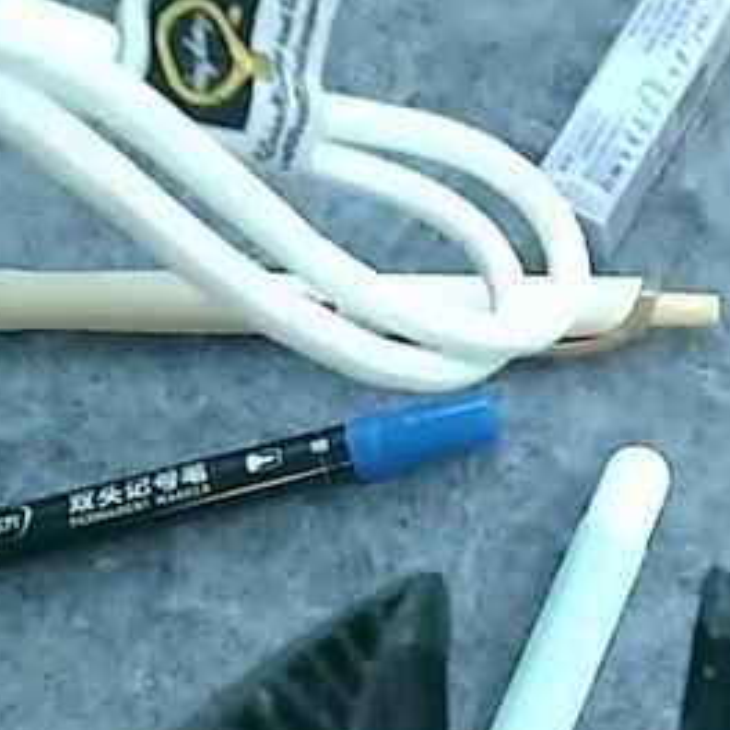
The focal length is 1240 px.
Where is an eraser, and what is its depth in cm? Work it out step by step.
Location: (615, 145)
Edge pixels: (603, 58), (695, 113)
Size in the image = √((695 - 603)² + (113 - 58)²) = 107 px
True size ≈ 2.0 cm
Distance = focal length × true size / size in the image = 1240 × 2.0 / 107 = 23.2 cm
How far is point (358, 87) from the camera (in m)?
0.236
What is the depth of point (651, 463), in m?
0.207
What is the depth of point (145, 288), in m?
0.219
